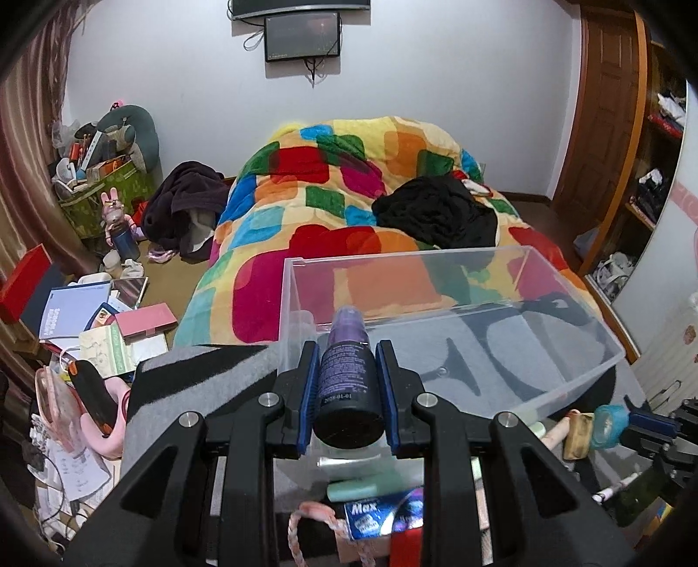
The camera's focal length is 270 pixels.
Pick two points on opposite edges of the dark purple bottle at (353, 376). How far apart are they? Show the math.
Real size ~ 2.3 cm
Opposite edges: (318, 381), (377, 374)
Apparent size = sqrt((377 - 318)**2 + (381 - 374)**2) = 59 px
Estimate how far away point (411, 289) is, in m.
0.247
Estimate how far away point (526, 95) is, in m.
1.265
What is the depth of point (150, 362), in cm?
20.0
